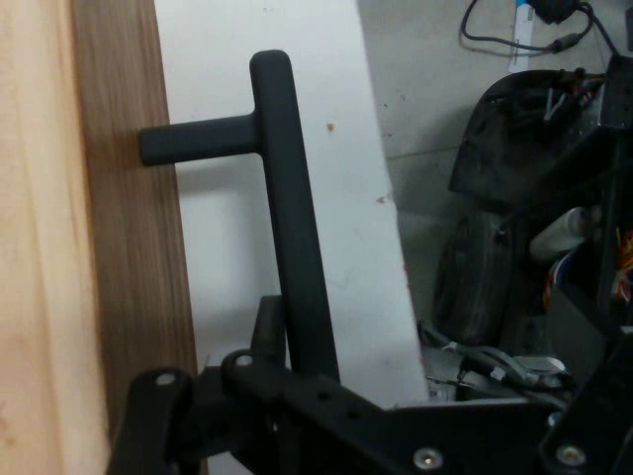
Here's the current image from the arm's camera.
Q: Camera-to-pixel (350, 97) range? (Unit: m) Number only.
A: 0.263
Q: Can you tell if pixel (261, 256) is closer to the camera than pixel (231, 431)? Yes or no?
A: no
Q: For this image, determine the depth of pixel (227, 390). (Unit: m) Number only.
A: 0.134
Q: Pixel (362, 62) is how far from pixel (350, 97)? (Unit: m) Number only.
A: 0.017
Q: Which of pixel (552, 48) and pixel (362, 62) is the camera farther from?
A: pixel (552, 48)
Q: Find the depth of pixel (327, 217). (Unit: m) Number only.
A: 0.252
